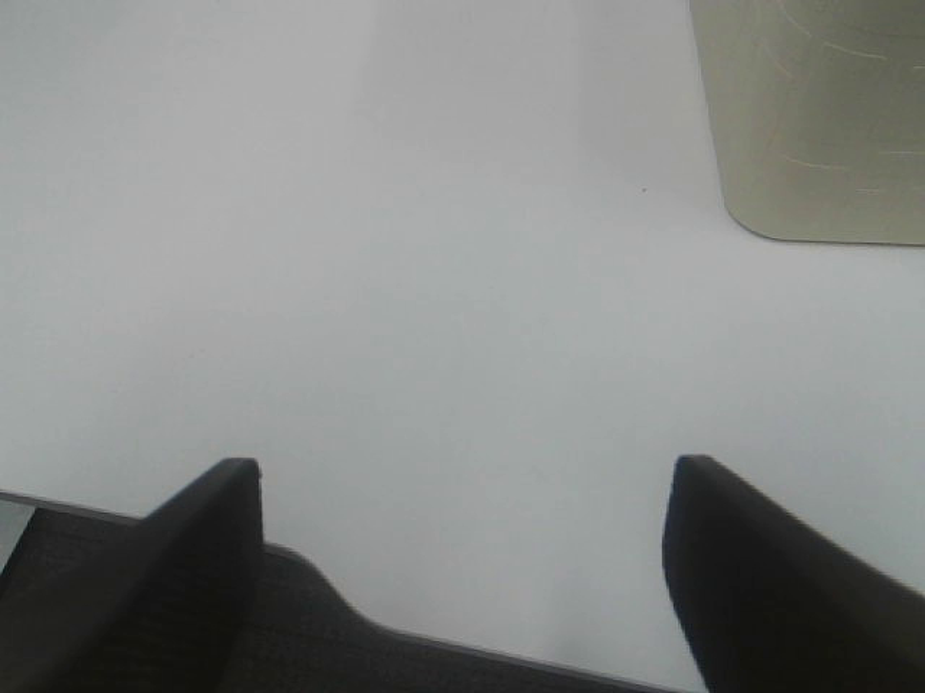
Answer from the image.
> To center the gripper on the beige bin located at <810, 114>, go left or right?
From what I can see, right.
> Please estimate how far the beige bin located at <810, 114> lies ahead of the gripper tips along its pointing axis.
About 25.1 centimeters.
